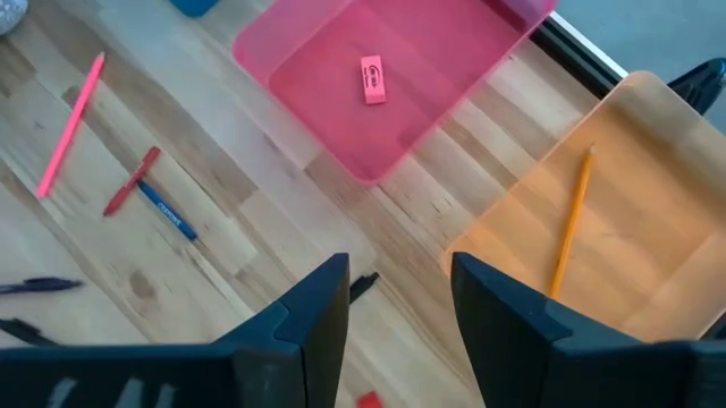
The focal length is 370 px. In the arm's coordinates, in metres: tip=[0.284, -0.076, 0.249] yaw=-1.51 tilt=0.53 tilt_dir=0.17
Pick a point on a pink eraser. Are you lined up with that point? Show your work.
Pink eraser: at (374, 88)
Spot straight below the gripper: (397, 267)
Error right in the image ≈ -0.022 m
Error up in the image ≈ 0.185 m
Image right, in the arm's axes = (cos(yaw), sin(yaw)) = (cos(-1.51), sin(-1.51)) = (0.061, -0.998)
Image up, in the arm's axes = (-sin(yaw), cos(yaw)) = (0.998, 0.061)
Move = error right · image right + error up · image up = -0.022 · (0.061, -0.998) + 0.185 · (0.998, 0.061) = (0.183, 0.033) m
New position = tip + move = (0.284, -0.076) + (0.183, 0.033) = (0.467, -0.043) m
Distance to move = √(0.183² + 0.033²) = 0.186 m
Lined up (within 0.02 m)? 0.186 ≥ 0.02, so no
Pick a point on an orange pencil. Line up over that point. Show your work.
Orange pencil: at (579, 198)
Spot straight below the gripper: (397, 267)
Error right in the image ≈ 0.181 m
Error up in the image ≈ 0.068 m
Image right, in the arm's axes = (cos(yaw), sin(yaw)) = (cos(-1.51), sin(-1.51)) = (0.061, -0.998)
Image up, in the arm's axes = (-sin(yaw), cos(yaw)) = (0.998, 0.061)
Move = error right · image right + error up · image up = 0.181 · (0.061, -0.998) + 0.068 · (0.998, 0.061) = (0.079, -0.176) m
New position = tip + move = (0.284, -0.076) + (0.079, -0.176) = (0.363, -0.252) m
Distance to move = √(0.079² + (-0.176)²) = 0.193 m
Lined up before moving (within 0.02 m)? 0.193 ≥ 0.02, so no
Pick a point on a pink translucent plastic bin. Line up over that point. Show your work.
Pink translucent plastic bin: at (442, 40)
Spot straight below the gripper: (397, 267)
Error right in the image ≈ 0.052 m
Error up in the image ≈ 0.243 m
Image right, in the arm's axes = (cos(yaw), sin(yaw)) = (cos(-1.51), sin(-1.51)) = (0.061, -0.998)
Image up, in the arm's axes = (-sin(yaw), cos(yaw)) = (0.998, 0.061)
Move = error right · image right + error up · image up = 0.052 · (0.061, -0.998) + 0.243 · (0.998, 0.061) = (0.246, -0.037) m
New position = tip + move = (0.284, -0.076) + (0.246, -0.037) = (0.530, -0.113) m
Distance to move = √(0.246² + (-0.037)²) = 0.249 m
Lined up before moving (within 0.02 m)? 0.249 ≥ 0.02, so no
